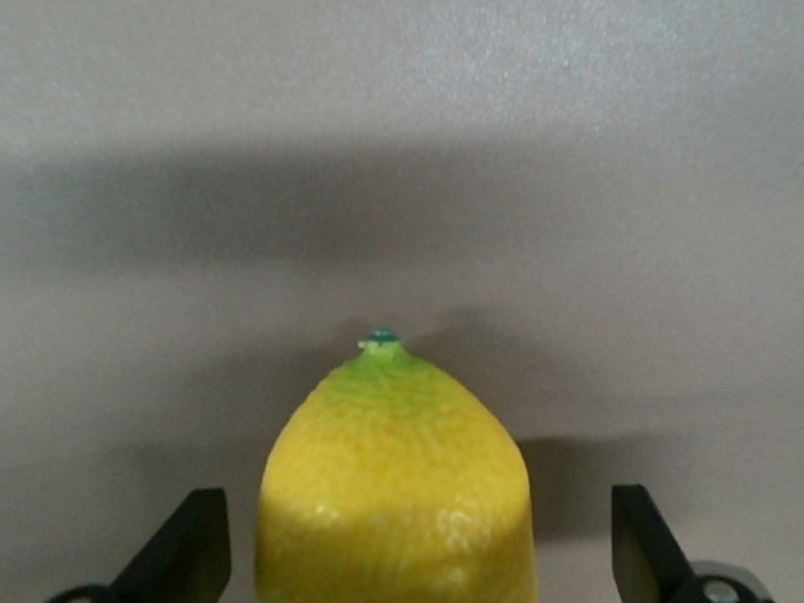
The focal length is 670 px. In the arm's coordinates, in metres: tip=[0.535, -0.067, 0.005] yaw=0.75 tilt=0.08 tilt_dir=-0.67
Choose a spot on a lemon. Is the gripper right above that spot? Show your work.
Lemon: pixel (396, 511)
Going straight down, the gripper lands at: (421, 497)
Offset right in the picture ≈ -0.001 m
Offset up in the picture ≈ 0.022 m, ignoring height (the point only appears below the landing spot because of the viewpoint)
Picture right, in the arm's axes = (cos(yaw), sin(yaw)) = (cos(0.75), sin(0.75)) = (0.732, 0.682)
Picture up, in the arm's axes = (-sin(yaw), cos(yaw)) = (-0.682, 0.732)
Move = offset right × picture right + offset up × picture up = -0.001 × (0.732, 0.682) + 0.022 × (-0.682, 0.732) = (-0.016, 0.015) m
New position = tip + move = (0.535, -0.067) + (-0.016, 0.015) = (0.519, -0.052) m
Length of the move = √((-0.016)² + 0.015²) = 0.022 m
Lined up (within 0.02 m)? 0.022 ≥ 0.02, so no
